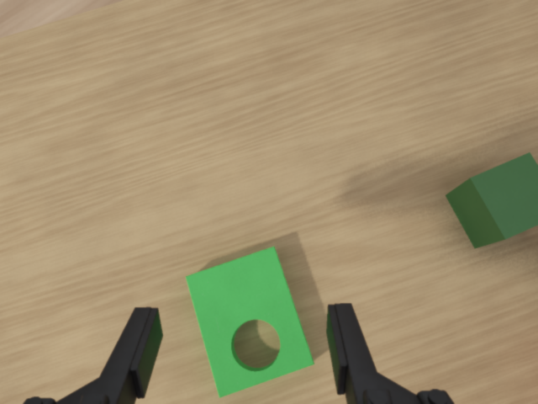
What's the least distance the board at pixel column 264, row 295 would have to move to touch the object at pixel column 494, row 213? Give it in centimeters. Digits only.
9.9
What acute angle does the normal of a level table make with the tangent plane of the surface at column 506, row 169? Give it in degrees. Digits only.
90
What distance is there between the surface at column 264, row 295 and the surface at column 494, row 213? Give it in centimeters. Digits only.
11.7
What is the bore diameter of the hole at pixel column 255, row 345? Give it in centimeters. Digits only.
2.4
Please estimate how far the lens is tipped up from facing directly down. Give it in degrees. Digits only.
14
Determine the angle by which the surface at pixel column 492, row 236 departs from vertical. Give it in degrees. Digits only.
0
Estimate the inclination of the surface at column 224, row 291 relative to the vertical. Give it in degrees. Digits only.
90
